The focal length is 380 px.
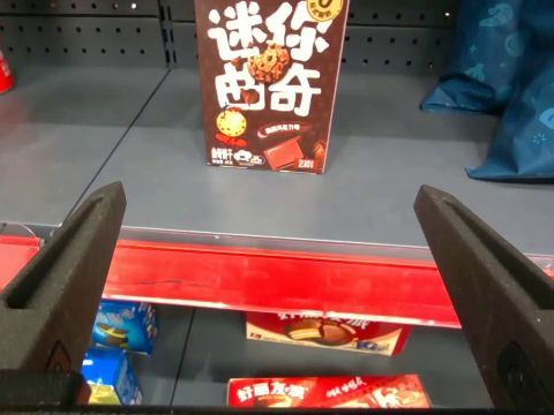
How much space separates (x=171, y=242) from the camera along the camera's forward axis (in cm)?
24.2

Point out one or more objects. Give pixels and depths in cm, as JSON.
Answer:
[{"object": "blue bag", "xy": [537, 81], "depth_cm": 29.0}, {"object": "cookie box", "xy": [269, 81], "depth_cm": 25.3}]

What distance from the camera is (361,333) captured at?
63.9 cm

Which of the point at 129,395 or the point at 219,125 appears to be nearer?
the point at 219,125

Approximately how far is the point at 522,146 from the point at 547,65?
0.060 m

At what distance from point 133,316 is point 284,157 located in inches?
15.46

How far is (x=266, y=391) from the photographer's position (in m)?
0.483

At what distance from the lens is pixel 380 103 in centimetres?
41.1

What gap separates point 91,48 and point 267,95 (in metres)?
0.317

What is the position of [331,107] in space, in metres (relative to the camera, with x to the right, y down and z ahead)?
(0.037, -0.070, 0.268)

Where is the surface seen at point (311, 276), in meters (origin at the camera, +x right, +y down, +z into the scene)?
(0.020, 0.042, 0.235)

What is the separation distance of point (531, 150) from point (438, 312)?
0.140 m

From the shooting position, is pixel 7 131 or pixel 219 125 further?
pixel 7 131

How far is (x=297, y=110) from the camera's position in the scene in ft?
0.879

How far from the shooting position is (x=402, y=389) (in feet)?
1.647

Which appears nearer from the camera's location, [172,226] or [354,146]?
[172,226]

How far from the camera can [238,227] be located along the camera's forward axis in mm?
250

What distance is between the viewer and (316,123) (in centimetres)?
27.5
